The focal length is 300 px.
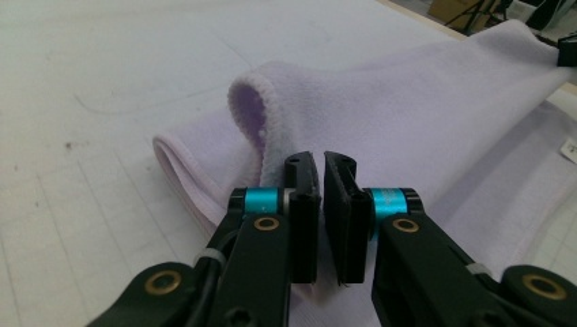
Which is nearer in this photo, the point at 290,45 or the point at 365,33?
the point at 290,45

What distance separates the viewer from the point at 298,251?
0.267 ft

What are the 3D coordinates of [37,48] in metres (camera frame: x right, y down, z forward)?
(-0.210, -0.096, 0.245)

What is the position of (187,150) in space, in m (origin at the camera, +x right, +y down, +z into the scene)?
(-0.060, -0.008, 0.173)

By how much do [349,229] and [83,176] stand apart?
158mm

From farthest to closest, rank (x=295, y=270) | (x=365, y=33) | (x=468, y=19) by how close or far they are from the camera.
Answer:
(x=468, y=19), (x=365, y=33), (x=295, y=270)

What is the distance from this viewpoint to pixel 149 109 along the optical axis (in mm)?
214

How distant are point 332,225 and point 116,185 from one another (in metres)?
0.134

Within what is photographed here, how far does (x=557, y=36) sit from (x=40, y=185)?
3.746 metres

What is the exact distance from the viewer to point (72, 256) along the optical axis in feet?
0.444

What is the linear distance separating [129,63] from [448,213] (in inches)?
10.80

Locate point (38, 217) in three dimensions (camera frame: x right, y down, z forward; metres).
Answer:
(-0.124, 0.027, 0.145)

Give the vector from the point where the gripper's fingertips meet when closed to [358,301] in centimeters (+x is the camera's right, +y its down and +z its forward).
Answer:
(2.1, 5.3, 1.6)

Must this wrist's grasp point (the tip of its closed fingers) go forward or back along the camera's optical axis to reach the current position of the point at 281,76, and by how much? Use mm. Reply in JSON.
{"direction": "forward", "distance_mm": 21}

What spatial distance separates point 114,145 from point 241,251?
0.161 m

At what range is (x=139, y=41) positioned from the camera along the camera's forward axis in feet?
0.917

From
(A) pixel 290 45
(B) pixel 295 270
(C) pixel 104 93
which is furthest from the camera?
(A) pixel 290 45

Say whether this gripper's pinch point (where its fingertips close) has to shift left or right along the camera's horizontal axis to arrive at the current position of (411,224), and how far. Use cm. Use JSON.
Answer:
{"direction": "right", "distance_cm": 2.1}

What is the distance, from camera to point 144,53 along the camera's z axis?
0.266 meters

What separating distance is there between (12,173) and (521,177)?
0.340m

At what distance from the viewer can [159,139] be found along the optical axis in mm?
175

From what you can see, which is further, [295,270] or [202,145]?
[202,145]

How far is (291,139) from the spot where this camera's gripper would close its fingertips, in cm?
2.1

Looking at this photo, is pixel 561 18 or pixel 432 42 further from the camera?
pixel 561 18

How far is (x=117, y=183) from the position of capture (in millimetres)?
166

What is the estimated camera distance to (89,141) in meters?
0.184

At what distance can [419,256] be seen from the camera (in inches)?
2.42
